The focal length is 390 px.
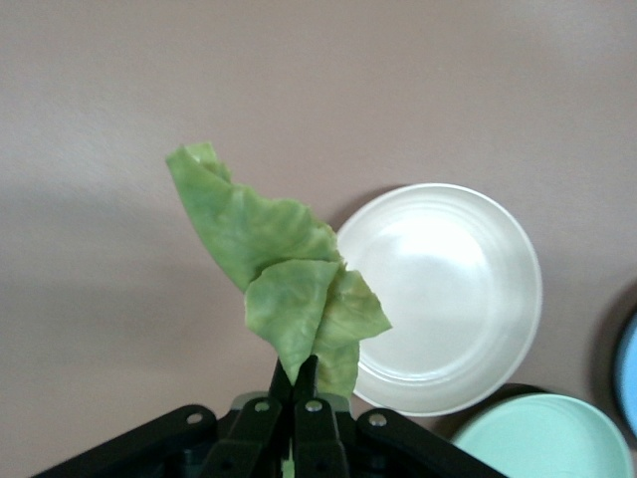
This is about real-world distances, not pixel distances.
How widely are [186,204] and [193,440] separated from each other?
0.224 feet

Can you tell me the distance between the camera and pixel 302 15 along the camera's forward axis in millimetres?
310

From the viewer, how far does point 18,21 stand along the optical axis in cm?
28.3

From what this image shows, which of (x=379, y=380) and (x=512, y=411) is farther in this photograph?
(x=512, y=411)

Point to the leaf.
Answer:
[264, 239]

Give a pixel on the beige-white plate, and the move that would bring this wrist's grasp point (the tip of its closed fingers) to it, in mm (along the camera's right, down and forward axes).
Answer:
[448,300], offset (122, -12, 177)

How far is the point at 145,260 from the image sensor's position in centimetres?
31.0

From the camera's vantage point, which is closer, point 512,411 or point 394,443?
point 394,443

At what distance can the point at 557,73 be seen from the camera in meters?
0.344

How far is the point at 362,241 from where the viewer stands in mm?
321

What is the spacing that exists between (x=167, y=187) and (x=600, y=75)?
0.396 meters

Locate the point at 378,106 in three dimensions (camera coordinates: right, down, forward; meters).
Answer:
(0.048, -0.116, 0.325)

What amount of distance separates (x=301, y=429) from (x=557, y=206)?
349 millimetres

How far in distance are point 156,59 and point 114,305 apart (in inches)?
7.78

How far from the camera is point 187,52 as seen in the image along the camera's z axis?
0.987ft

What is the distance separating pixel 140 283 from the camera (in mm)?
311

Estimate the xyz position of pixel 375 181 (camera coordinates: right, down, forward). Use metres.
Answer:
(0.046, -0.053, 0.331)

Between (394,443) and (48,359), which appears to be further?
(48,359)

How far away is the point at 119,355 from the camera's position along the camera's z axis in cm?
31.4
